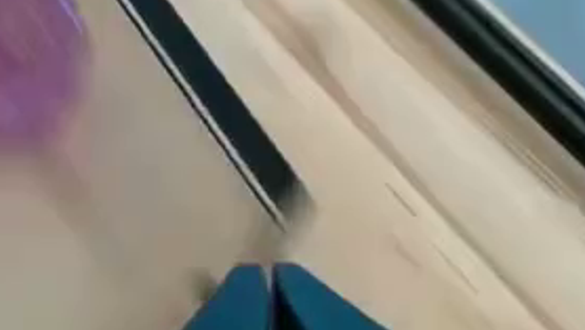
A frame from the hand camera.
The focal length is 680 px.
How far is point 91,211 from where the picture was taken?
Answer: It's roughly 21.8 centimetres from the lens.
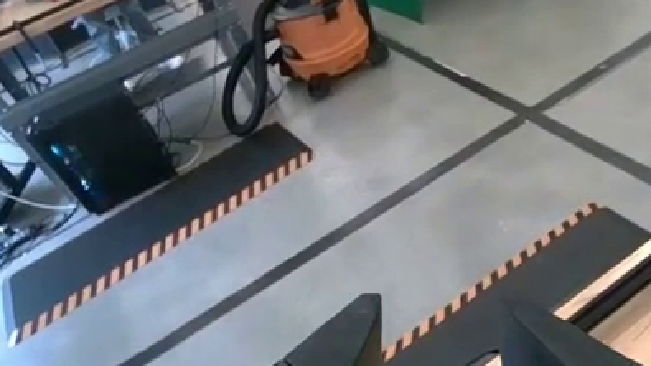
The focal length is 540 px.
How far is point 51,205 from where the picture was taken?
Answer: It's roughly 302.5 centimetres from the lens.
